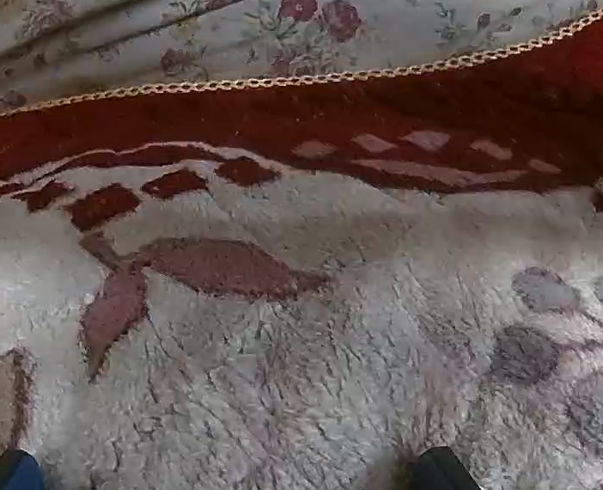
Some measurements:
**Question:** Is point (94, 74) less than 19 centimetres from the camera?
A. Yes
B. No
**Answer:** B.

**Question:** Give me the direct distance from point (45, 245) to point (94, 74).
A. 4.1 centimetres
B. 17.5 centimetres
C. 2.0 centimetres
D. 8.5 centimetres
**Answer:** B.

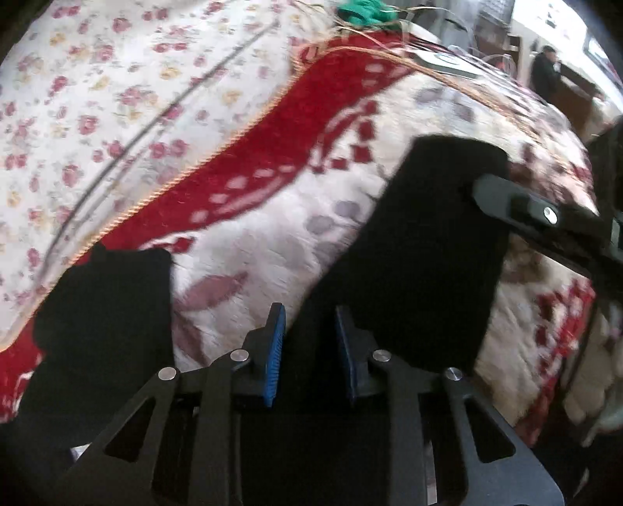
**Question:** Is point (224, 67) less than 50 centimetres from the camera?
A. No
B. Yes
**Answer:** B.

**Question:** Give me the direct distance from point (237, 197) to point (178, 325).
A. 7.0 centimetres
B. 13.8 centimetres
**Answer:** B.

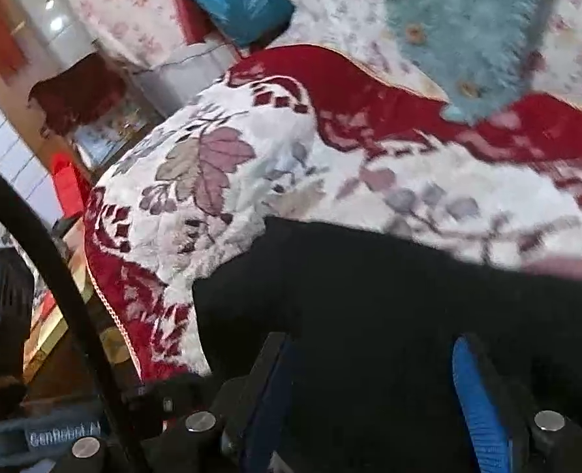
**Question:** Is point (447, 293) less than 8 centimetres from the camera?
A. No
B. Yes
**Answer:** A.

**Question:** Give me the direct distance from point (509, 312) to point (369, 171).
A. 41.2 centimetres
B. 16.9 centimetres
C. 64.5 centimetres
D. 26.4 centimetres
**Answer:** D.

